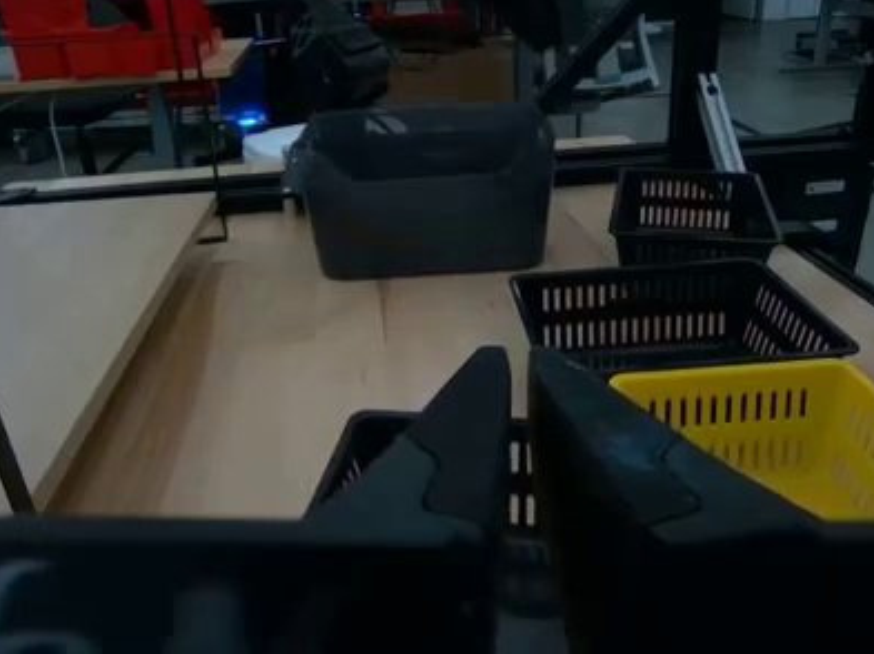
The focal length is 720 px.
Side to side, the width of the grey basket at pixel (405, 199) is about 18.6 cm.
The 3D distance between the black basket at pixel (692, 216) and the yellow basket at pixel (797, 421) comes to 30.9 cm.
From the viewpoint of this photo, the yellow basket at pixel (797, 421) is 33.3 cm away.
